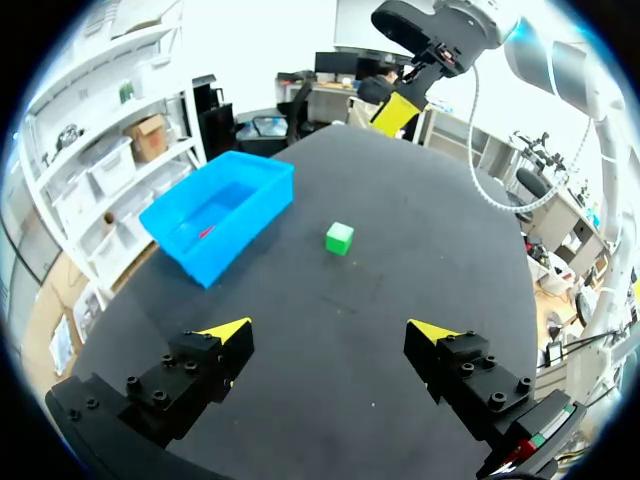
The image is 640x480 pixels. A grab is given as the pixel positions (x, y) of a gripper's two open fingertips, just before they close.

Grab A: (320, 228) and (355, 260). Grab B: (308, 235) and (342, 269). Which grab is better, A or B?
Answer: A

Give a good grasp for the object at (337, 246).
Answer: [[322, 236], [355, 248]]

